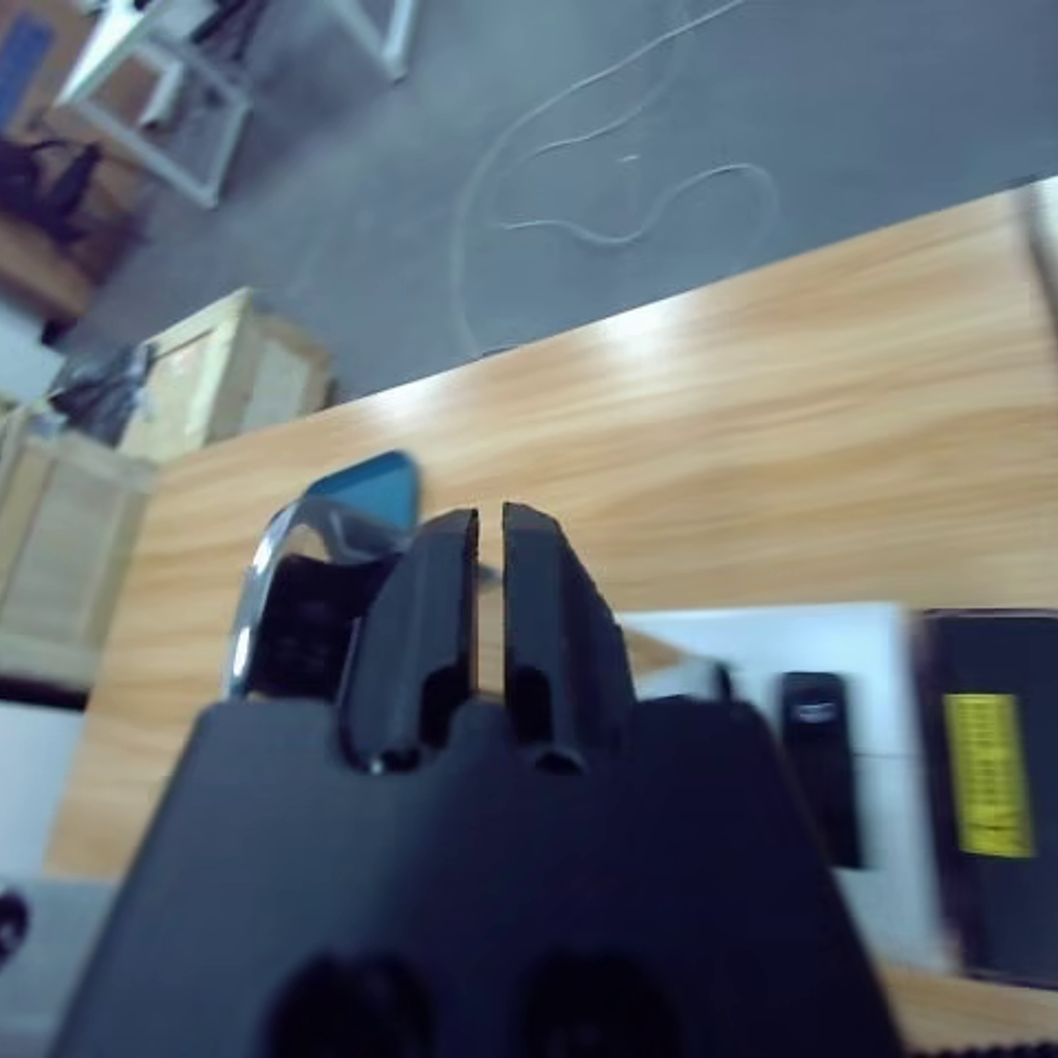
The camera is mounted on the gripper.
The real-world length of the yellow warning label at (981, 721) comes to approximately 4.4 cm.
